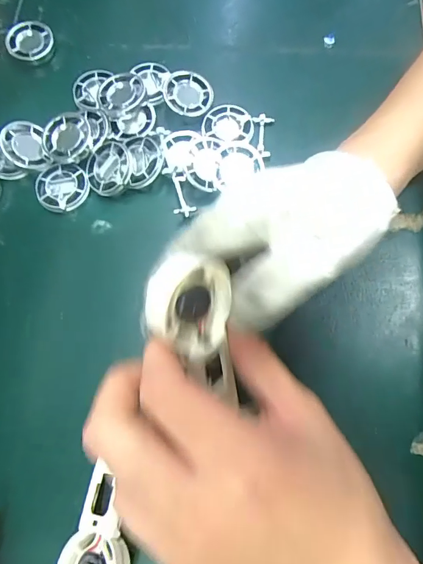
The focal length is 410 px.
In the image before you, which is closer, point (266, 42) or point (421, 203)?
point (421, 203)

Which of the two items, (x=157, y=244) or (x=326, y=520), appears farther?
(x=157, y=244)

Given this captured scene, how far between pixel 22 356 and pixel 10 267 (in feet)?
0.21

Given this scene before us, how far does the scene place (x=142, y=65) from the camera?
0.33 meters

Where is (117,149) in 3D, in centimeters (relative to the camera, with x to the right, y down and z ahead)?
(-6.8, -9.7, 29.5)

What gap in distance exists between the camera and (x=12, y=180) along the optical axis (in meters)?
0.31

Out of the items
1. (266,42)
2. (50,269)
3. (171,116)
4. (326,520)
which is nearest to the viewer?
(326,520)

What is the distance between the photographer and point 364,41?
34.5 cm

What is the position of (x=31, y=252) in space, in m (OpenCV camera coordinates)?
(-0.129, -0.021, 0.290)

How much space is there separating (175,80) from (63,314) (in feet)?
0.65

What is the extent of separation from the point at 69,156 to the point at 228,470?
250 mm

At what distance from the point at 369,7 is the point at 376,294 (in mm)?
267

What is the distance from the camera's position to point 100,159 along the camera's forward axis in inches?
11.67

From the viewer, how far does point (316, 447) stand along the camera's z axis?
15.8 cm

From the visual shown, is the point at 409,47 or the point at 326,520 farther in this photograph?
the point at 409,47

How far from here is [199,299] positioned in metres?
0.18

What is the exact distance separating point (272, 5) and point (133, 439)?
1.278ft

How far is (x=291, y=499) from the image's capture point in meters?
0.14

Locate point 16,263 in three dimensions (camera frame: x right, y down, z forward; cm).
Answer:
(-13.8, -1.4, 28.8)

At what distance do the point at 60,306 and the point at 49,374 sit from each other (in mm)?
46

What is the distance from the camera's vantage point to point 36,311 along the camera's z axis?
0.924 ft

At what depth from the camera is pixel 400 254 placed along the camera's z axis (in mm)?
284

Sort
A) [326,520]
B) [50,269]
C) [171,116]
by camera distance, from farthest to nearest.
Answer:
[171,116] → [50,269] → [326,520]
